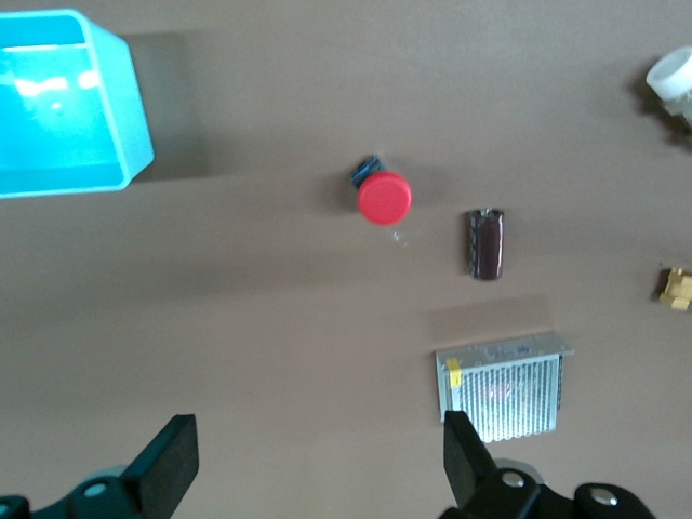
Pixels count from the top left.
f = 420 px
Does the hand's line of travel pass the red button at a distance of 5 centimeters or less? Reply YES or NO. NO
What is the projected distance from the fingertips to the red button along the approach direction? (Unit: cm) A rough figure will do. Just the number. 14
